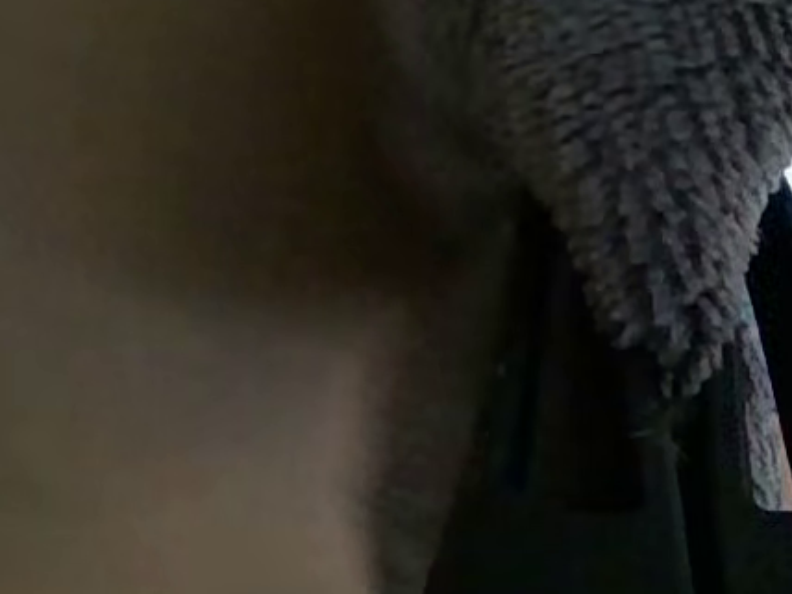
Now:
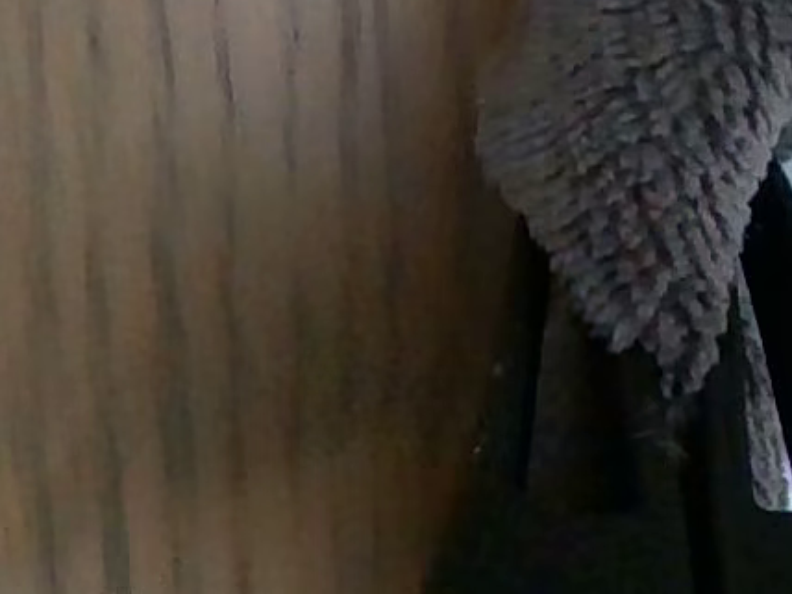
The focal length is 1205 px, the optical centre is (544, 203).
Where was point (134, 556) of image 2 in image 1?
out of view
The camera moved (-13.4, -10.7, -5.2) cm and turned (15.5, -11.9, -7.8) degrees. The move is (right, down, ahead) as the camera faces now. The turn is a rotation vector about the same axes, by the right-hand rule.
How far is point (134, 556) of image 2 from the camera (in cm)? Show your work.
In image 1: out of view, so can't triangulate
Estimated depth ≈ 12.5 cm
